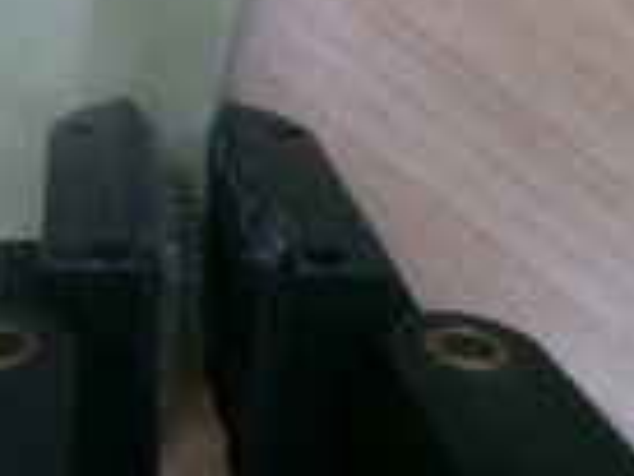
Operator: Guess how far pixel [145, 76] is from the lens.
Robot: It's roughly 9.6cm from the lens.
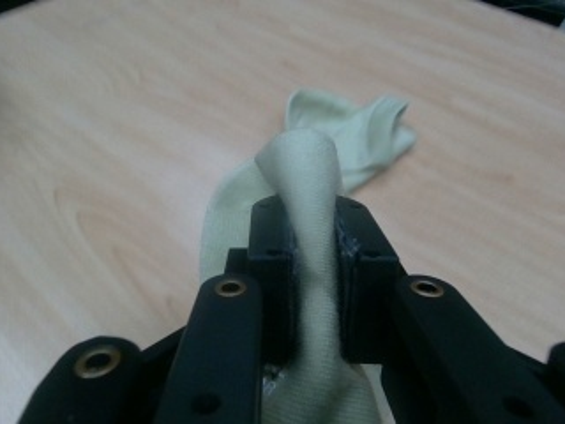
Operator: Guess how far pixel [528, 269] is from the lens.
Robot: It's roughly 24.3cm from the lens.
